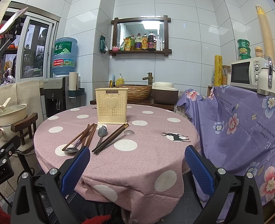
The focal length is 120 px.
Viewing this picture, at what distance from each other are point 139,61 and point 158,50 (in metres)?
0.277

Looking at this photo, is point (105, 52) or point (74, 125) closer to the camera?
point (74, 125)

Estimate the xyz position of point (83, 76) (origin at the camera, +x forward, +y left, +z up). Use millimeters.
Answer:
(1109, 572, 373)

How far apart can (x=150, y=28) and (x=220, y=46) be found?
0.956 meters

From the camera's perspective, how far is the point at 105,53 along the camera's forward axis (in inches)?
46.80

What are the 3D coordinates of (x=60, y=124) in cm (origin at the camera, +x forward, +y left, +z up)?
(46.2, 35.6, -5.9)

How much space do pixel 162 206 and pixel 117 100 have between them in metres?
0.424

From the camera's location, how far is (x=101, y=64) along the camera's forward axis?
1.247 metres

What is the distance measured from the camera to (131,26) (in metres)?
1.250

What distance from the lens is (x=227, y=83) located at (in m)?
0.940

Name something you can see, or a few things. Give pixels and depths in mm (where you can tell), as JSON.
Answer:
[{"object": "microwave", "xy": [246, 73]}, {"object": "round table", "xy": [152, 152], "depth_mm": 314}, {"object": "purple floral cloth", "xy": [242, 131]}, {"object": "cream plastic utensil holder", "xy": [112, 105], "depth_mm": 491}]

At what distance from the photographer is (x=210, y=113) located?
0.883m

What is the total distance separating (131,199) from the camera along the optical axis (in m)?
0.219

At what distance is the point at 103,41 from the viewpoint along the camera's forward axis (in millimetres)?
1110

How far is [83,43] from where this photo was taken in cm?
101.3

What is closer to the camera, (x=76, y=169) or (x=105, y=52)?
(x=76, y=169)

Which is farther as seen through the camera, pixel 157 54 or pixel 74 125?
pixel 157 54

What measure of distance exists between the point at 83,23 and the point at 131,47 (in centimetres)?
66.6
